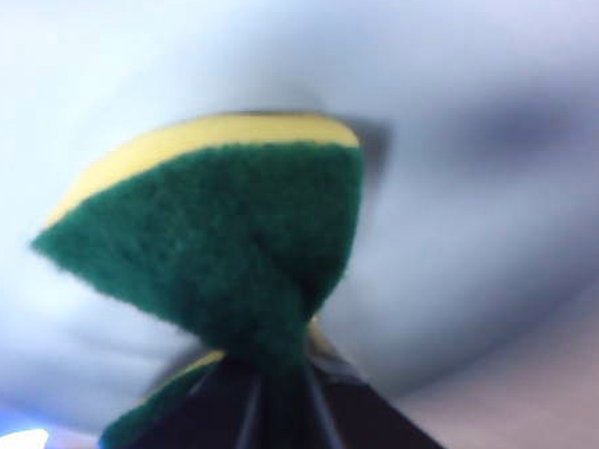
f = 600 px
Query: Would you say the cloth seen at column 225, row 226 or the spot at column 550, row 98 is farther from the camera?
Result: The spot at column 550, row 98
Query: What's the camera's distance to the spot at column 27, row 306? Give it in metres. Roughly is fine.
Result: 0.18 metres
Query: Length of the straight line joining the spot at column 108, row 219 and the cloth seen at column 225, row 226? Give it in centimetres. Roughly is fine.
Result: 3 centimetres
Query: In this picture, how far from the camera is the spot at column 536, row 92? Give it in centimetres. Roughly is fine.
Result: 14 centimetres
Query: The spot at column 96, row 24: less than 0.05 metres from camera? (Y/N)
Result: N
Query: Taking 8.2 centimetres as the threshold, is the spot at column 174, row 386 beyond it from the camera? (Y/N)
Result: Y
